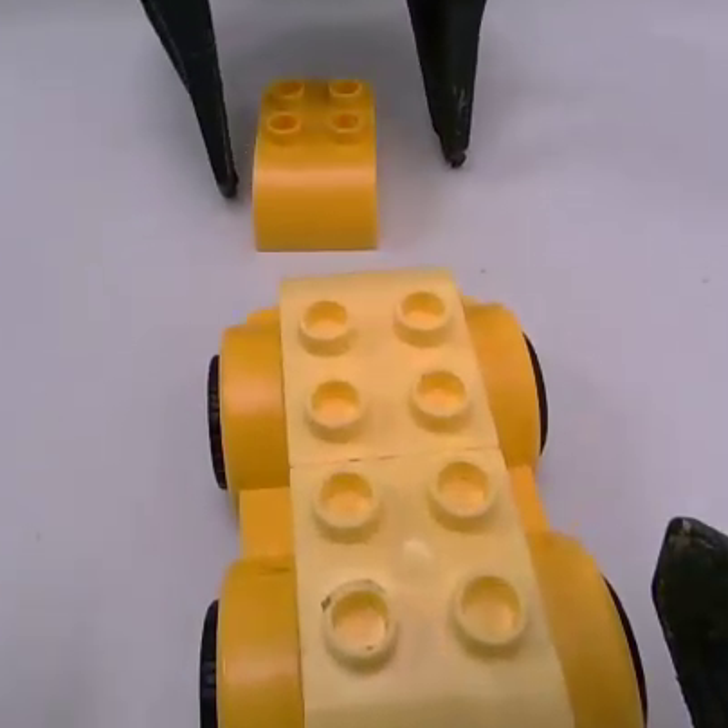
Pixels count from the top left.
(1) the yellow block at pixel column 314, row 161, width
Measure in cm.
Solution: 3.1
